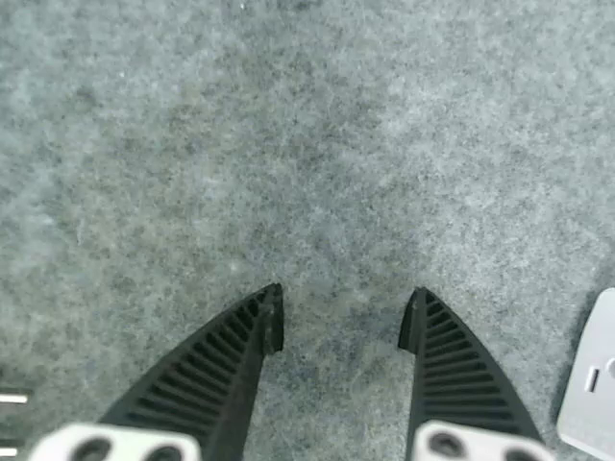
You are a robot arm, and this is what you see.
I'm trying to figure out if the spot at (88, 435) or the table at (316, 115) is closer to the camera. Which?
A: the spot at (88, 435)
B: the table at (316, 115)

A

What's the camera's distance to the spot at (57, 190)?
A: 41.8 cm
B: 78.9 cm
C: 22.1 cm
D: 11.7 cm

D

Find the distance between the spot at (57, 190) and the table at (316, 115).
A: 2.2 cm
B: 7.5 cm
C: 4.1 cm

B

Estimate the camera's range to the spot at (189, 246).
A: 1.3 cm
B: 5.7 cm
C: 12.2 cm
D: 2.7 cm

C

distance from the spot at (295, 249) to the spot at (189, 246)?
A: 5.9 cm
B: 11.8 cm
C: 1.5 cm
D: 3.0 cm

D

